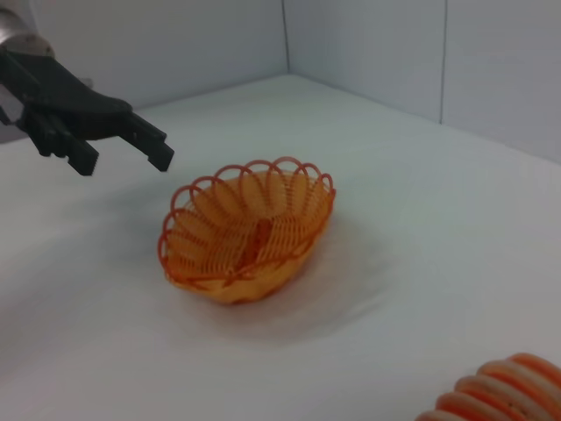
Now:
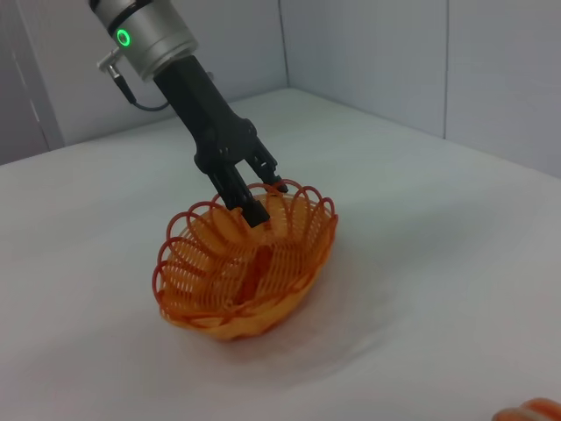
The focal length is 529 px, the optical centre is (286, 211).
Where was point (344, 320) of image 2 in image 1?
[340, 287]
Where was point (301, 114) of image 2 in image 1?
[301, 99]
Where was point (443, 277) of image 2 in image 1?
[436, 249]
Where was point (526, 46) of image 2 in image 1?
[521, 31]
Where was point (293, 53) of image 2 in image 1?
[293, 39]
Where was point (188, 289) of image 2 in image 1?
[191, 257]
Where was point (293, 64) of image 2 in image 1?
[293, 50]
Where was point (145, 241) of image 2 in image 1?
[148, 215]
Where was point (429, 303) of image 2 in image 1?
[422, 272]
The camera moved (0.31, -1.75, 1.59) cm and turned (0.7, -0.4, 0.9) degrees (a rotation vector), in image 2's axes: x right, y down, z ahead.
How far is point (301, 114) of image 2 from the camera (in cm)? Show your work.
Same point in image 1: (301, 99)
Lens distortion: small
Corrected for the turn = (301, 99) rotated by (-0.7, 0.4, -0.9) degrees = (303, 105)
Shift in y = 105 - 114 = -9 px, too small to triangulate
Estimated depth ≈ 81.7 cm
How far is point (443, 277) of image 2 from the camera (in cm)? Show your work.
Same point in image 1: (436, 249)
Lens distortion: small
Corrected for the turn = (436, 249) rotated by (-0.7, 0.4, -0.9) degrees = (441, 253)
Shift in y = 253 - 277 = -24 px
Pixels from centre = 253 - 211 = 42 px
Depth = (focal length × move down - pixels from centre × move ahead) / shift = (529 × (-1.75) - 42 × 1.59) / (-24) = (-925.75 - 66.78) / (-24) = -992.53 / (-24) = 41.4 cm
